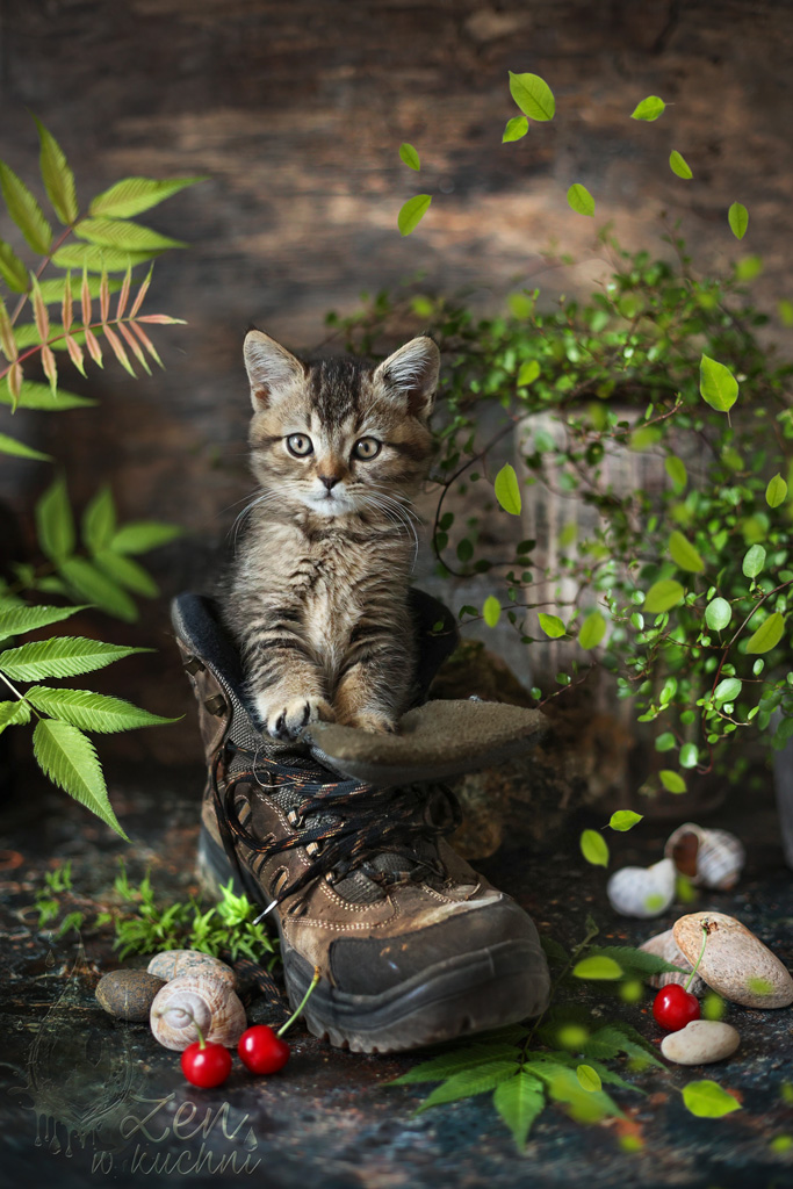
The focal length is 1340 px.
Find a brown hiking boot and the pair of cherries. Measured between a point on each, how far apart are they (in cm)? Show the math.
Brown hiking boot: at (366, 852), depth ≈ 53.0 cm
Pair of cherries: at (249, 1049), depth ≈ 48.8 cm
Gap in the image plane ≈ 7.6 cm
Depth gap = 53.0 − 48.8 = 4.2 cm
Straight-line distance = √(gap in the image plane² + depth gap²) = √(7.6² + 4.2²) = 8.7 cm
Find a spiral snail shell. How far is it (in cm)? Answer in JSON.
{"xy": [196, 1010], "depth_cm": 50.7}
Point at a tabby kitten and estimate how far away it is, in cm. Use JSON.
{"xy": [331, 534], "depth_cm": 59.3}
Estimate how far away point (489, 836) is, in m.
0.666
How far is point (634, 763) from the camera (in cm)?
73.2
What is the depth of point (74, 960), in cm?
58.5
